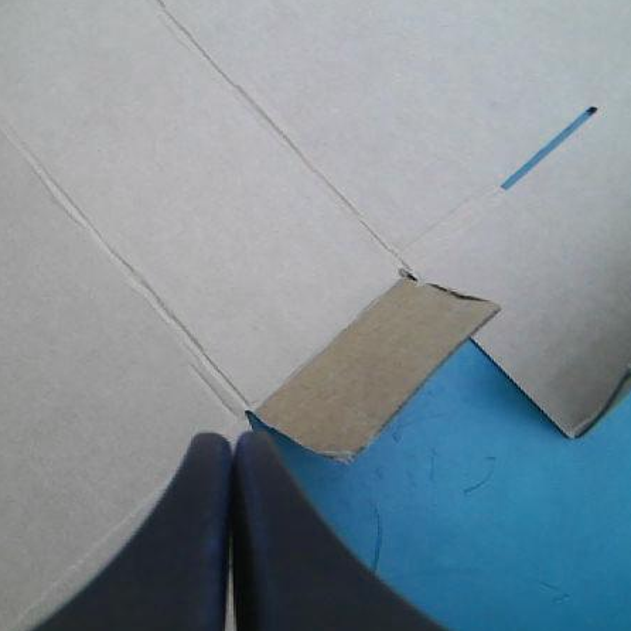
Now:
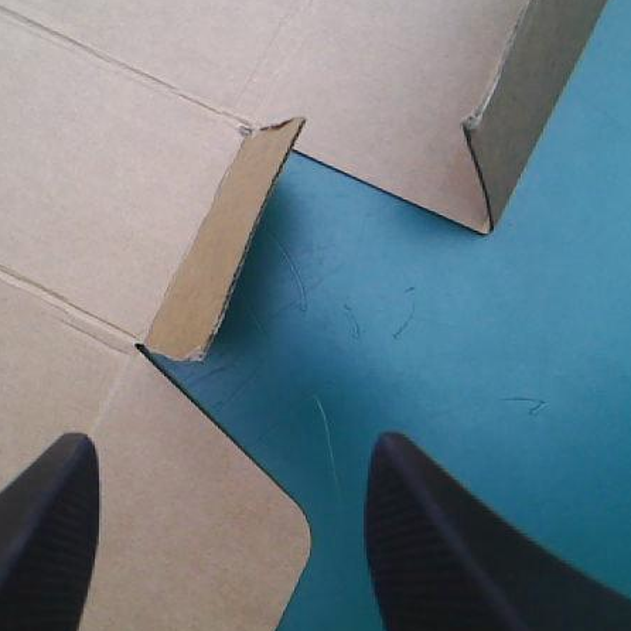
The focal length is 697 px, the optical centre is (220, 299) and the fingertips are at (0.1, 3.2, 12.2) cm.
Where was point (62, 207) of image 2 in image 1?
[229, 271]
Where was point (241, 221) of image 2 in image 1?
[410, 362]
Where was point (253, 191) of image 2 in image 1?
[428, 342]
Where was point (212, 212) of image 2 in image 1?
[357, 330]
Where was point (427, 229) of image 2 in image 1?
[523, 413]
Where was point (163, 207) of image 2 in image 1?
[313, 306]
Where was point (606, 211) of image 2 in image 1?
out of view
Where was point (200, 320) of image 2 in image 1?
[347, 427]
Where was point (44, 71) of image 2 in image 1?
[257, 156]
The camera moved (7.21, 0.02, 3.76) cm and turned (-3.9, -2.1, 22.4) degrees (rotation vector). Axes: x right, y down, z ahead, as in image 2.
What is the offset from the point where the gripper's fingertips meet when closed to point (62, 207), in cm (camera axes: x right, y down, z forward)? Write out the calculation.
Match in image 1: (229, 271)
Lens distortion: small
With the camera's turn undone = (229, 271) rotated by (3.9, 2.1, -22.4) degrees = (233, 218)
Parallax in x = 233 - 62 = 171 px
Pixels from centre = 233 - 220 = 13 px
Depth = (focal length · move right - pixels from centre · move ahead) / parallax = (697 · 7.21 - 13 · 3.76) / 171 = (5025.37 - 48.88) / 171 = 4976.49 / 171 = 29.1 cm
Right of the camera = (x - centre x) · depth / focal length = (62 - 220) · 29.1 / 697 = -6.6 cm
Down from the camera = (y - centre y) · depth / focal length = (207 - 299) · 29.1 / 697 = -3.8 cm
From the fingertips = (right, down, depth) - fingertips = (-6.6, -3.8, 29.1) - (0.1, 3.2, 12.2) = (-6.7, -7.0, 16.9) cm
Between the fingers? no
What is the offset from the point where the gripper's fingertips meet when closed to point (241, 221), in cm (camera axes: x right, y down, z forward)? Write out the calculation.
Match in image 1: (410, 362)
Lens distortion: small
With the camera's turn undone = (410, 362) rotated by (3.9, 2.1, -22.4) degrees = (438, 233)
Parallax in x = 438 - 241 = 197 px
Pixels from centre = 438 - 220 = 218 px
Depth = (focal length · move right - pixels from centre · move ahead) / parallax = (697 · 7.21 - 218 · 3.76) / 197 = (5025.37 - 819.68) / 197 = 4205.69 / 197 = 21.3 cm
Right of the camera = (x - centre x) · depth / focal length = (241 - 220) · 21.3 / 697 = 0.6 cm
Down from the camera = (y - centre y) · depth / focal length = (221 - 299) · 21.3 / 697 = -2.4 cm
From the fingertips = (right, down, depth) - fingertips = (0.6, -2.4, 21.3) - (0.1, 3.2, 12.2) = (0.5, -5.6, 9.1) cm
Between the fingers? no
